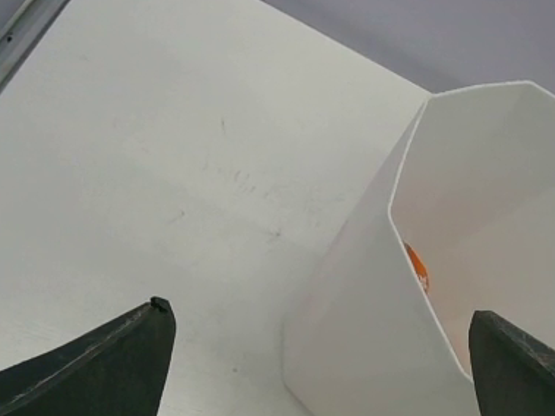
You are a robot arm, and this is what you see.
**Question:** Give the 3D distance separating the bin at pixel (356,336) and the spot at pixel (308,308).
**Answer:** Approximately 105 millimetres.

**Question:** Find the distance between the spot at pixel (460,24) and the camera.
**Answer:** Looks like 676 millimetres.

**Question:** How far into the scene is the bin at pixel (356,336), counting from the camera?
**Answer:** Close to 343 millimetres.

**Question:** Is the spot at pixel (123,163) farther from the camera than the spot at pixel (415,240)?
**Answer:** yes

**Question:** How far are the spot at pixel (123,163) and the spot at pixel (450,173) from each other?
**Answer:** I'd say 313 millimetres.

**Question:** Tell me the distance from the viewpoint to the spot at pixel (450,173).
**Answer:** The camera is 415 millimetres from the spot at pixel (450,173).

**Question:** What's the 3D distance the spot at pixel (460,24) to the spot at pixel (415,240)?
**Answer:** Roughly 328 millimetres.

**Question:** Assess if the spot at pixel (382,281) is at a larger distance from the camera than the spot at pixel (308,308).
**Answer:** no

